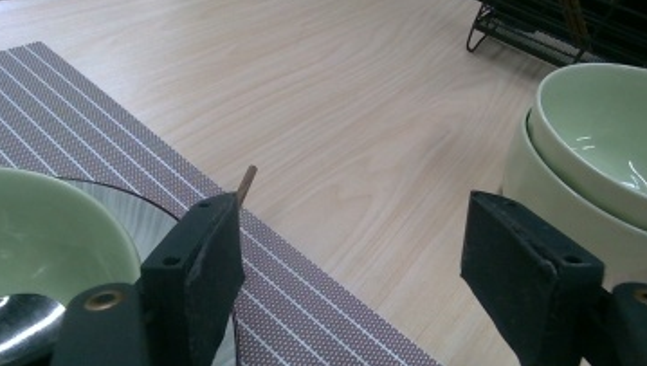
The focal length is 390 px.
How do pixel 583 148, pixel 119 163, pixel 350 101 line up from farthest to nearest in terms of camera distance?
pixel 350 101 → pixel 583 148 → pixel 119 163

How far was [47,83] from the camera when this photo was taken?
0.28m

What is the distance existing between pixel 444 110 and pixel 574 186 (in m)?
0.17

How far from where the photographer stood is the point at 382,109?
0.33 m

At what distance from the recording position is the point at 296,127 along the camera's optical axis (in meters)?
0.29

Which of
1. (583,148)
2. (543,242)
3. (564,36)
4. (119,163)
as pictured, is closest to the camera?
(543,242)

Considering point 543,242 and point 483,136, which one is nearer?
point 543,242

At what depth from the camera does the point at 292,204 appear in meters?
0.24

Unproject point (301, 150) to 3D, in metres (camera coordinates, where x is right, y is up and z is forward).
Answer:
(-0.015, 0.023, 0.278)

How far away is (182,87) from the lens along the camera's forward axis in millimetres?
304

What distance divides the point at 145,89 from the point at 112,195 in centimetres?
13.8

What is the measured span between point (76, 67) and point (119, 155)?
4.23 inches

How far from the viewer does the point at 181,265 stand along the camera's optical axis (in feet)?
0.22

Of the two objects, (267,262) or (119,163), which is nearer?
(267,262)

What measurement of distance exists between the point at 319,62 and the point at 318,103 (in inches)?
2.57

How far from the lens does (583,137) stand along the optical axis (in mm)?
265

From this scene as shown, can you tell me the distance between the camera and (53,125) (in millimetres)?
251

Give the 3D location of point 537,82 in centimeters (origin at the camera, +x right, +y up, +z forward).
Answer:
(22.8, 10.7, 42.0)

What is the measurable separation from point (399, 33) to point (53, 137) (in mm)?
350

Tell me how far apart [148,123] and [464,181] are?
0.23 meters

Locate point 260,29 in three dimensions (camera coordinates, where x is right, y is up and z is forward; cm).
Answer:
(-6.3, 15.1, 38.9)

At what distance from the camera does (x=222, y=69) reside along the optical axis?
330 millimetres

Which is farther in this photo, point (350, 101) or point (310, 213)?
point (350, 101)
